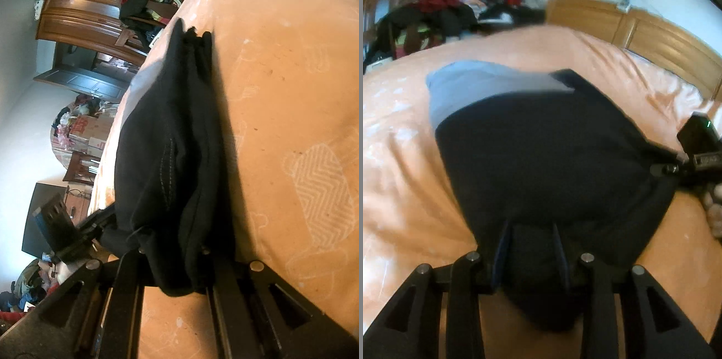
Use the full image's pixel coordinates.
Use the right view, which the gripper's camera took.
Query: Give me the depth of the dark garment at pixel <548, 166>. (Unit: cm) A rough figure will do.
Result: Somewhere near 15 cm.
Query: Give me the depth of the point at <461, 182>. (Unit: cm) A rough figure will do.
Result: Somewhere near 13 cm.
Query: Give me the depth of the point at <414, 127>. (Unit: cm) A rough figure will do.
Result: Somewhere near 17 cm.
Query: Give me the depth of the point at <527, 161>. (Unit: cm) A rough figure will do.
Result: Somewhere near 15 cm.
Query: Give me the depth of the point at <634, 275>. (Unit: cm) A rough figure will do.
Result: Somewhere near 6 cm.
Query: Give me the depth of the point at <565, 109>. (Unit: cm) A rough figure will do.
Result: Somewhere near 21 cm.
